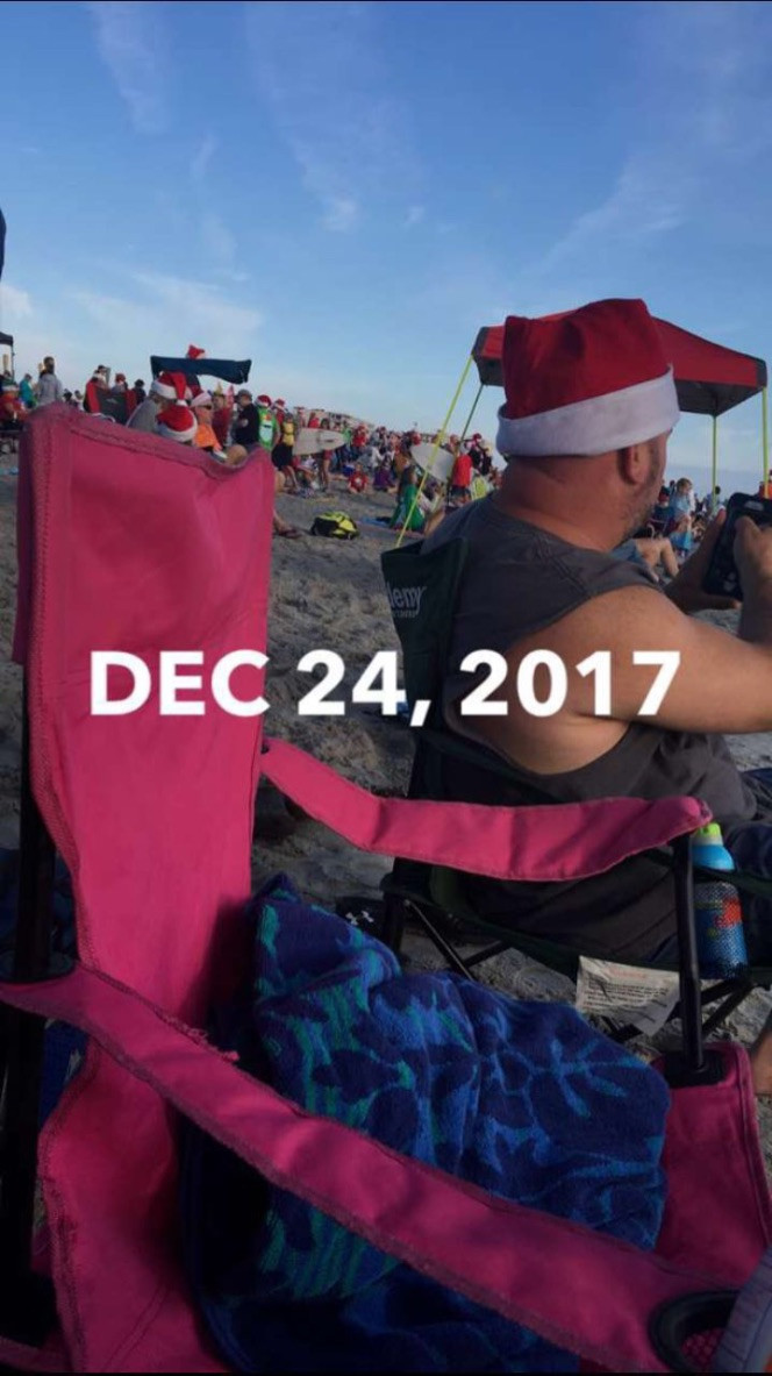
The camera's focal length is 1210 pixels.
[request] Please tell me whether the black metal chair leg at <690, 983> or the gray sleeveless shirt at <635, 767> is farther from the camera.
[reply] gray sleeveless shirt
